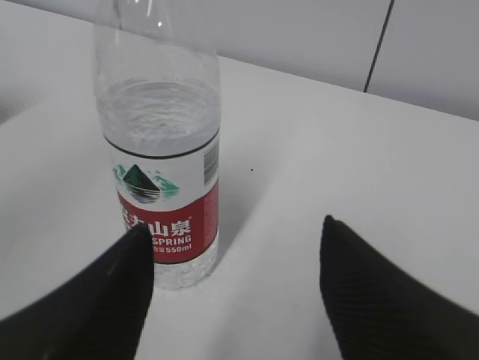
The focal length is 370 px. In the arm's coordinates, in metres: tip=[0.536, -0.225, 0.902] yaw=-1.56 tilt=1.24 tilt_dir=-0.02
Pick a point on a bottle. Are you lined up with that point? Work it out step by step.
Bottle: at (161, 150)
Spot straight below the gripper: below the picture
Offset right in the picture ≈ -0.034 m
Offset up in the picture ≈ 0.063 m
Picture right, in the arm's axes = (cos(yaw), sin(yaw)) = (cos(-1.56), sin(-1.56)) = (0.011, -1.000)
Picture up, in the arm's axes = (-sin(yaw), cos(yaw)) = (1.000, 0.011)
Move = offset right × picture right + offset up × picture up = -0.034 × (0.011, -1.000) + 0.063 × (1.000, 0.011) = (0.063, 0.035) m
New position = tip + move = (0.536, -0.225) + (0.063, 0.035) = (0.599, -0.190) m
Length of the move = √(0.063² + 0.035²) = 0.072 m
Lined up (within 0.02 m)? 0.072 ≥ 0.02, so no
